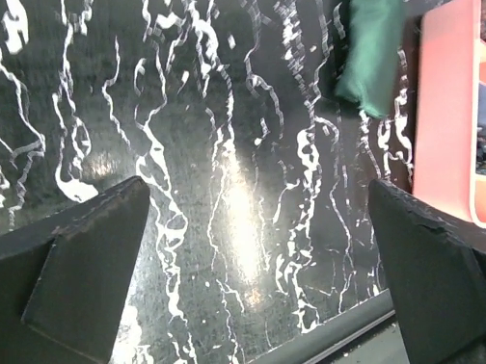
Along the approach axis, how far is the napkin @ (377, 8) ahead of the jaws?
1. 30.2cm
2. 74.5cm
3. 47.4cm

1

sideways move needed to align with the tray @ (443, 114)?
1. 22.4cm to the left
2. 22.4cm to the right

2

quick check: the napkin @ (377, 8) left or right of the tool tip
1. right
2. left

1

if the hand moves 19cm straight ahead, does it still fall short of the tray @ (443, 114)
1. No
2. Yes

2

